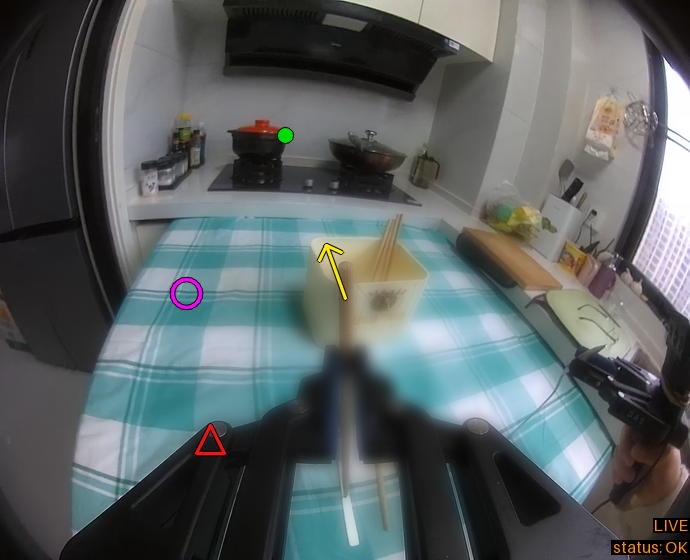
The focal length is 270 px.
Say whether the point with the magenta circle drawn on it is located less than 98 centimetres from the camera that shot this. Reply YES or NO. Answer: YES.
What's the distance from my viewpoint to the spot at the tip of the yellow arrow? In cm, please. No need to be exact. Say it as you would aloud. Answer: Forty-two centimetres.
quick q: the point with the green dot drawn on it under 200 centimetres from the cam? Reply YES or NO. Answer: YES.
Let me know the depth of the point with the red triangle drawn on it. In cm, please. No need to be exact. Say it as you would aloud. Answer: Five centimetres.
